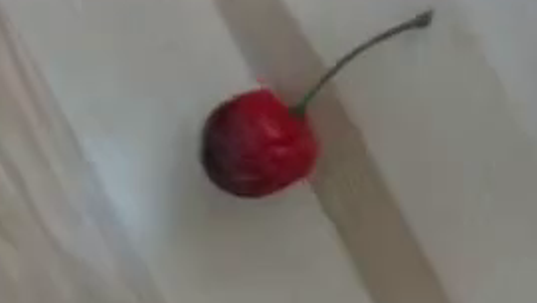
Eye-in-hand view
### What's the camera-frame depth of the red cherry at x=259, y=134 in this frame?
5.0 in

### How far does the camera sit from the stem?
5.1 in

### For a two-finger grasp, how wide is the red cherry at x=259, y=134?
0.9 in

